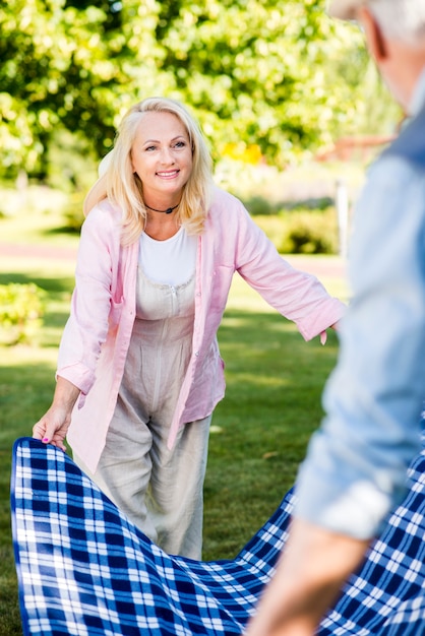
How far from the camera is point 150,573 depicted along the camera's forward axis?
2682 millimetres

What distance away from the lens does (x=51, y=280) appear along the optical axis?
1670 cm

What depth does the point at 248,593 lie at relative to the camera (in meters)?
2.94

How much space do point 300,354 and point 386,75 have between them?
27.9 ft

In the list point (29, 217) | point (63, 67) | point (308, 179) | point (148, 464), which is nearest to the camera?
point (148, 464)

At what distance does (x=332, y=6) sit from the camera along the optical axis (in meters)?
1.47

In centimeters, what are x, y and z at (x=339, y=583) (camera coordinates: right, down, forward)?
(17, 36, 129)

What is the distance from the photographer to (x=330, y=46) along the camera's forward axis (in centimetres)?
1029

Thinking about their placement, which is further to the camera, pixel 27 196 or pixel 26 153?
pixel 27 196

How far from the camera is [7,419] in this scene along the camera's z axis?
22.7 feet

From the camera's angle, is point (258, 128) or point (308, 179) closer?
point (258, 128)

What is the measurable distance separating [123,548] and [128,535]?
58 mm

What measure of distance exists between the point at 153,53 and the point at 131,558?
7.75m

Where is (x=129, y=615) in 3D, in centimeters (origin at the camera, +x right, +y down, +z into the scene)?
(-22, 78, 251)

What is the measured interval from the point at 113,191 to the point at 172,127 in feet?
1.00

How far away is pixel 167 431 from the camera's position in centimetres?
367

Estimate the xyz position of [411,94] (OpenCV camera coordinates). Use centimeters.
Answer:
(28, -32, 136)

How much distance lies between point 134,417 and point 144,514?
416mm

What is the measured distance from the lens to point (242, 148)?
10445 millimetres

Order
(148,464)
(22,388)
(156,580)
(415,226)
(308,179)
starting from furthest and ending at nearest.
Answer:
(308,179) → (22,388) → (148,464) → (156,580) → (415,226)

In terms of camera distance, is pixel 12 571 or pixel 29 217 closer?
pixel 12 571

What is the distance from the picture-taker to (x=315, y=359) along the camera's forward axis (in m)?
9.57

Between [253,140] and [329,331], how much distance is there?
2613 millimetres
